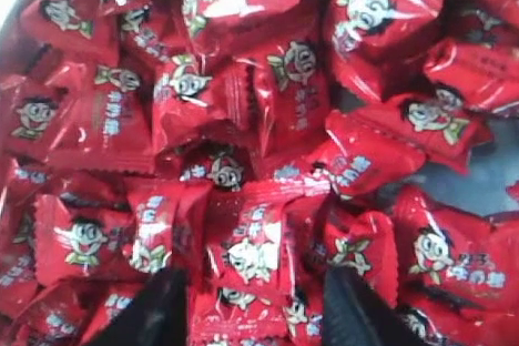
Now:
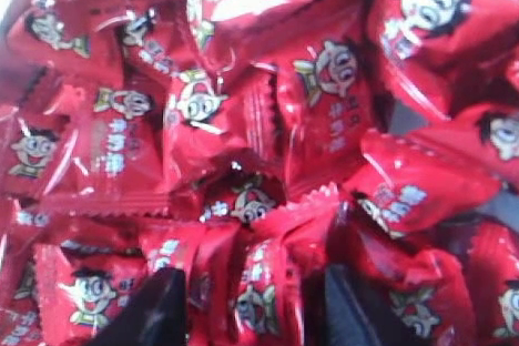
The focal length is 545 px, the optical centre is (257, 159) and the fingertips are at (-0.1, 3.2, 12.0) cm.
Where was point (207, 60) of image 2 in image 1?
[197, 47]
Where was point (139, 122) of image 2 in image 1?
[131, 95]
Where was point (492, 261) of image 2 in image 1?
[410, 214]
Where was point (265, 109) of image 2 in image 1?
[242, 89]
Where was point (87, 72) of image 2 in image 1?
[87, 51]
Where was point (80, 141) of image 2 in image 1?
[82, 107]
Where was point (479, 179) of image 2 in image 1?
[411, 153]
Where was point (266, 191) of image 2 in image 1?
[237, 158]
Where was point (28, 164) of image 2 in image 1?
[28, 128]
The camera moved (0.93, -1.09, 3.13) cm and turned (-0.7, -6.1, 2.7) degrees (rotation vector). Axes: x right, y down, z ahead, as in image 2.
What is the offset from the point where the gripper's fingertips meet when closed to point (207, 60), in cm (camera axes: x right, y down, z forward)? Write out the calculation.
Match in image 1: (197, 47)
Lens distortion: small
With the camera's turn undone = (197, 47) rotated by (0.7, 6.1, -2.7) degrees = (250, 42)
Shift in x = 250 - 207 = 43 px
Pixels from centre = 250 - 257 = -7 px
Depth = (focal length * move right - pixels from centre * move ahead) / shift = (545 * 0.93 - (-7) * 3.13) / 43 = (506.85 - (-21.91)) / 43 = 528.76 / 43 = 12.3 cm
Right of the camera = (x - centre x) * depth / focal length = (207 - 257) * 12.3 / 545 = -1.1 cm
Down from the camera = (y - centre y) * depth / focal length = (60 - 159) * 12.3 / 545 = -2.2 cm
Offset = (right, down, depth) - fingertips = (-1.1, -2.2, 12.3) - (-0.1, 3.2, 12.0) = (-1.0, -5.4, 0.3) cm
Is that point where the fingertips would close? no
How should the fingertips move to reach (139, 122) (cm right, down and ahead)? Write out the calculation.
Match in image 1: (131, 95)
Lens distortion: small
With the camera's turn undone = (131, 95) rotated by (0.7, 6.1, -2.7) degrees = (188, 94)
Shift in x = 188 - 139 = 49 px
Pixels from centre = 188 - 257 = -69 px
Depth = (focal length * move right - pixels from centre * move ahead) / shift = (545 * 0.93 - (-69) * 3.13) / 49 = (506.85 - (-215.97)) / 49 = 722.82 / 49 = 14.8 cm
Right of the camera = (x - centre x) * depth / focal length = (139 - 257) * 14.8 / 545 = -3.2 cm
Down from the camera = (y - centre y) * depth / focal length = (122 - 159) * 14.8 / 545 = -1.0 cm
Offset = (right, down, depth) - fingertips = (-3.2, -1.0, 14.8) - (-0.1, 3.2, 12.0) = (-3.1, -4.2, 2.8) cm
Is that point where the fingertips would close? no
